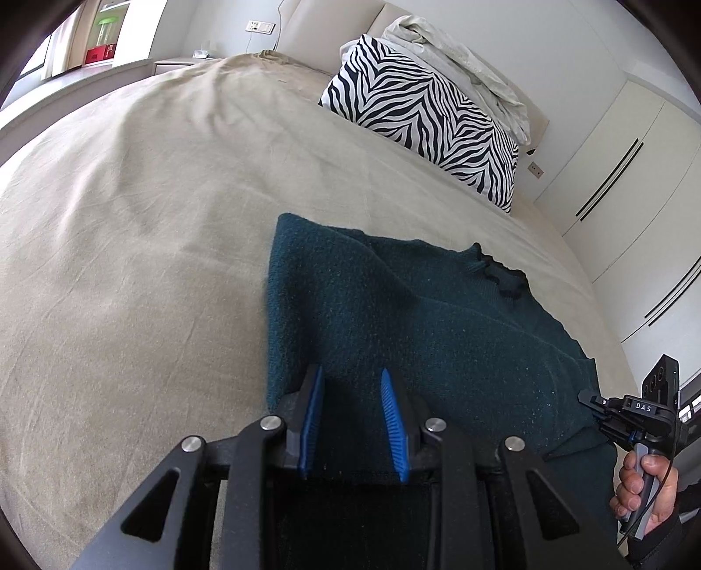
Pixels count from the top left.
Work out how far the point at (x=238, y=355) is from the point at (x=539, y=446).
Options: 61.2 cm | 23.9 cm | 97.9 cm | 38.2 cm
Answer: 23.9 cm
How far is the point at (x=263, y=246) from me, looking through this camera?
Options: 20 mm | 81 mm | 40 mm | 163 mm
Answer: 163 mm
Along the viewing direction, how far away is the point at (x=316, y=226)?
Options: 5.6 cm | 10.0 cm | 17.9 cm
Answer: 17.9 cm
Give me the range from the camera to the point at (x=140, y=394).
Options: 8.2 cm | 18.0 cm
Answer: 8.2 cm
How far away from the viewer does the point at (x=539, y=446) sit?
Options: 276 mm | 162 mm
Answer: 162 mm
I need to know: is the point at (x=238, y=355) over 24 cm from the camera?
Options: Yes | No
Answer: No
